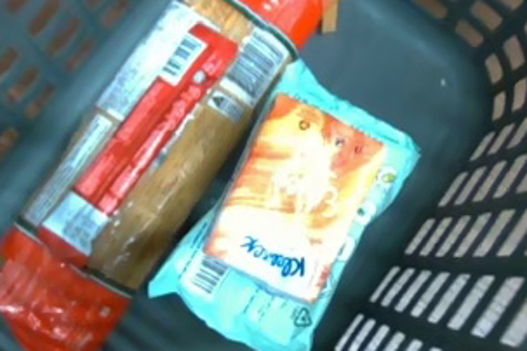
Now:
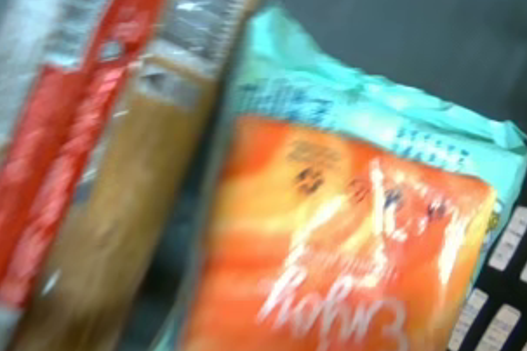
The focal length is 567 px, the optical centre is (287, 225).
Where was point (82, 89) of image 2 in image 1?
[178, 94]
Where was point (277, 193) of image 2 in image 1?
[289, 127]
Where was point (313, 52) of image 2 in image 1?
[316, 84]
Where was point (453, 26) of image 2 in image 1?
[404, 108]
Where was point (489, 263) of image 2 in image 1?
[405, 252]
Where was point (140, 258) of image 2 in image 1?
[184, 208]
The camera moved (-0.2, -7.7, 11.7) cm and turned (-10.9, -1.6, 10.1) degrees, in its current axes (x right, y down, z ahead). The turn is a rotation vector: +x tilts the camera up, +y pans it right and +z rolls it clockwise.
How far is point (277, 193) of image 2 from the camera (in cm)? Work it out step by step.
In image 1: (289, 127)
Lens distortion: small
Without the rotation = (289, 127) rotated by (10.9, 1.6, -10.1) degrees = (277, 11)
Disparity in y = 11 - 193 = -182 px
Pixels from centre = 11 - 225 = -214 px
Depth = (focal length · move down - pixels from centre · move ahead) / disparity = (567 · (-7.7) - (-214) · 11.7) / (-182) = (-4365.9 - (-2503.8)) / (-182) = -1862.1 / (-182) = 10.2 cm
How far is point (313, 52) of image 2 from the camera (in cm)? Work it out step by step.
In image 1: (316, 84)
Lens distortion: small
Without the rotation = (316, 84) rotated by (10.9, 1.6, -10.1) degrees = (297, -42)
Disparity in y = -42 - 52 = -94 px
Pixels from centre = -42 - 225 = -267 px
Depth = (focal length · move down - pixels from centre · move ahead) / disparity = (567 · (-7.7) - (-267) · 11.7) / (-94) = (-4365.9 - (-3123.9)) / (-94) = -1242 / (-94) = 13.2 cm
